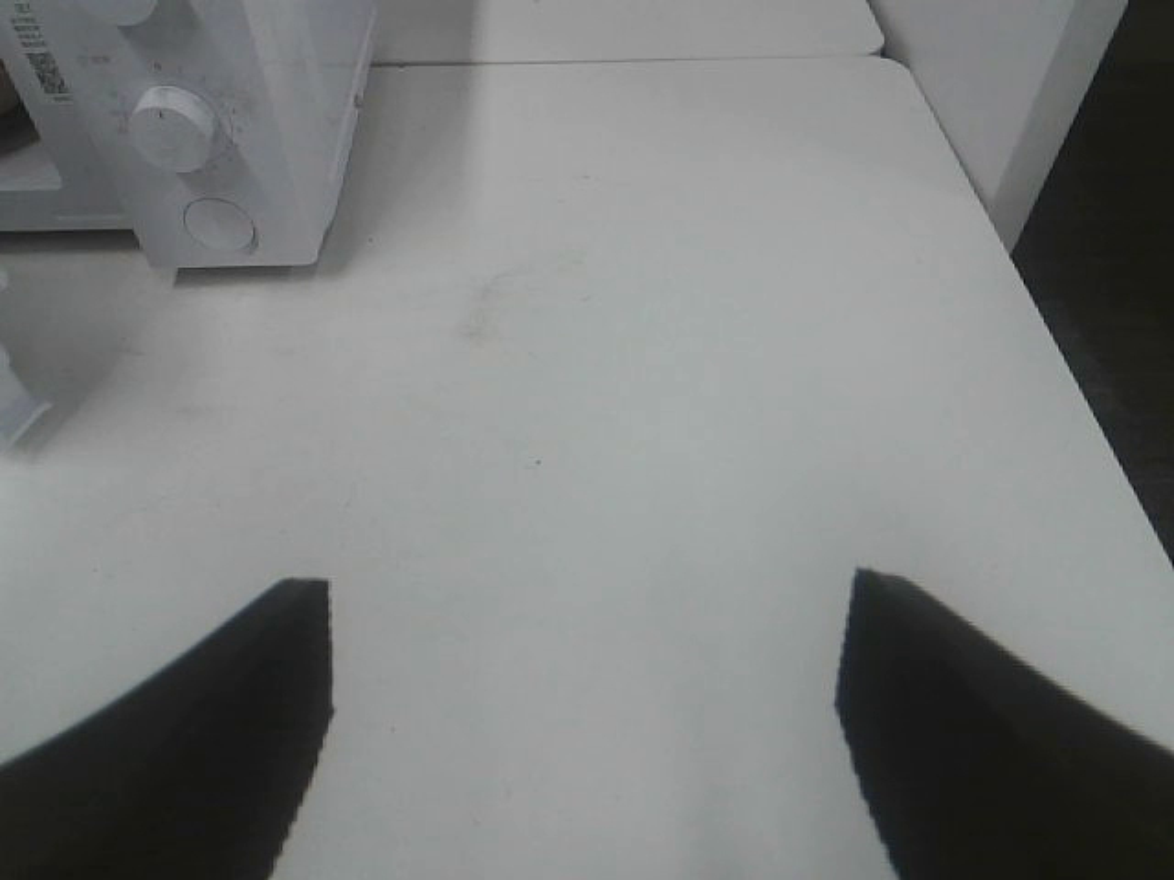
Prompt: How wide do my fingers need to spread to hold the button? Report lengths in cm.
Response: 3.5

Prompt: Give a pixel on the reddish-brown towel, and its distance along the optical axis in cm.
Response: Reddish-brown towel not visible

Prompt: At which pixel can you see a knob, and how far away, in cm?
Response: (177, 125), 42.6 cm

